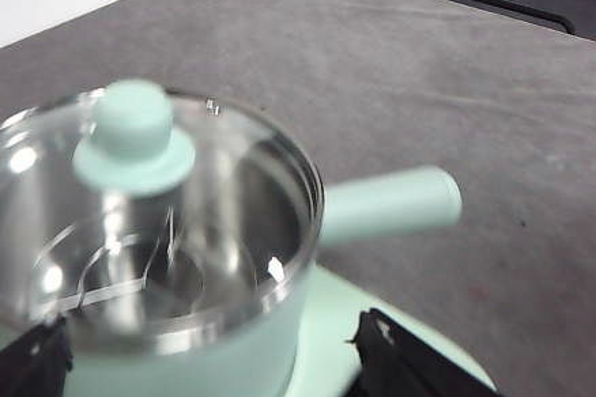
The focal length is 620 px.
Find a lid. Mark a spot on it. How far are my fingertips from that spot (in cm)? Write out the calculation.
Where the fingertips would meet: at (222, 330), depth ≈ 12.3 cm
Lid: at (108, 242), depth ≈ 27.4 cm
Ahead = object depth − fingertip depth = 27.4 − 12.3 = 15.1 cm
Right of the fingertips ≈ -5.0 cm
Down from the fingertips ≈ -0.3 cm
Straight-line distance = √(ahead² + right² + down²) = √(15.1² + (-5.0)² + (-0.3)²) = 15.9 cm
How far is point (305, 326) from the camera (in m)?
0.32
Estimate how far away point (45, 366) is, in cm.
10.5
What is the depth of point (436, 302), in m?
0.41
